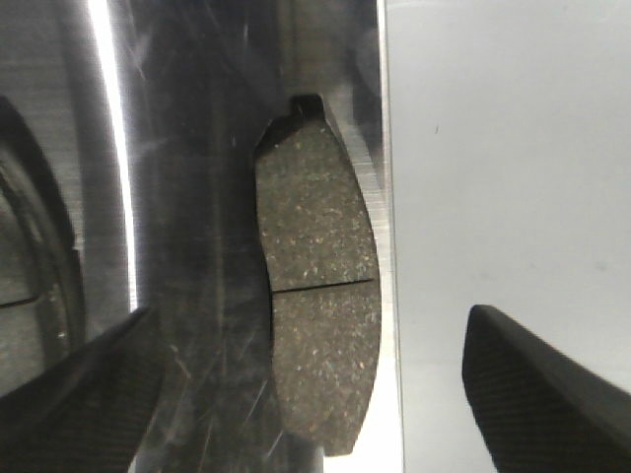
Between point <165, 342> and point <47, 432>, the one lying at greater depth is point <165, 342>.
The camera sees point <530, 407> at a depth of 9.1 cm.
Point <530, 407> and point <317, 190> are 7.7 cm apart.
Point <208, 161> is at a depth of 14.9 cm.
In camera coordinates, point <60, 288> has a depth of 14.8 cm.
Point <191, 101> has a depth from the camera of 14.6 cm.
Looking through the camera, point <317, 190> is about 14.1 cm away.
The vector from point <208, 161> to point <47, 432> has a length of 9.2 cm.
